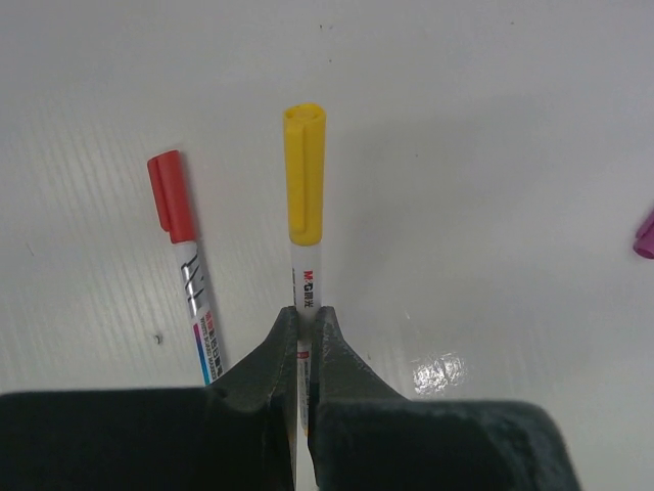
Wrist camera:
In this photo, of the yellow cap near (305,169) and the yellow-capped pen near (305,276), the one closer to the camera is the yellow cap.
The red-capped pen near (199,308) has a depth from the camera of 179 millimeters.
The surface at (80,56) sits 179 millimeters from the camera.
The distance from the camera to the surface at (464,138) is 198 millimeters.
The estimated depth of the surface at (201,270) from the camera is 186 millimeters.
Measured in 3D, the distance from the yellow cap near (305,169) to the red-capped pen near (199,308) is 99 millimeters.
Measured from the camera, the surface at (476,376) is 201 millimeters away.
